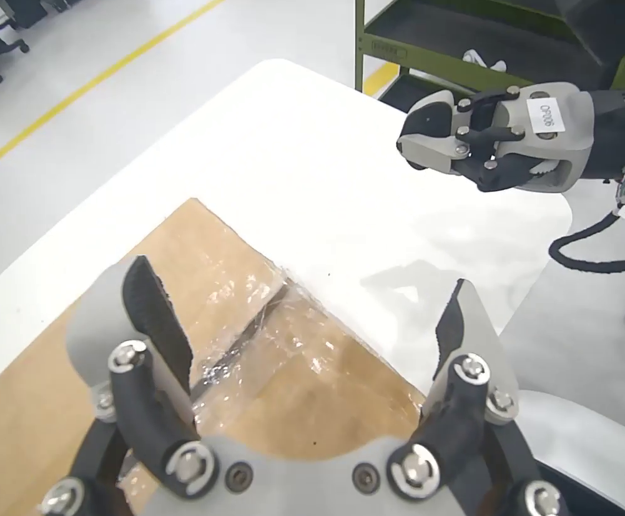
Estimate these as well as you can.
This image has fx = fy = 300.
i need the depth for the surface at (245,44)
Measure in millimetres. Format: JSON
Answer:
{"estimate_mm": 1759}
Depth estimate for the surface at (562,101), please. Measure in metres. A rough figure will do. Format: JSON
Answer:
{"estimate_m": 0.19}
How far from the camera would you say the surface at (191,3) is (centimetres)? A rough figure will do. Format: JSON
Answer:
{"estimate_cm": 208}
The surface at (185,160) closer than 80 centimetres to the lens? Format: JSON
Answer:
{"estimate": true}
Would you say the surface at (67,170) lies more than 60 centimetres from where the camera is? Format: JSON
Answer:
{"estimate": true}
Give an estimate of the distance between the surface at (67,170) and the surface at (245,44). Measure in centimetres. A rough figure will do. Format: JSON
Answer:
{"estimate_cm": 122}
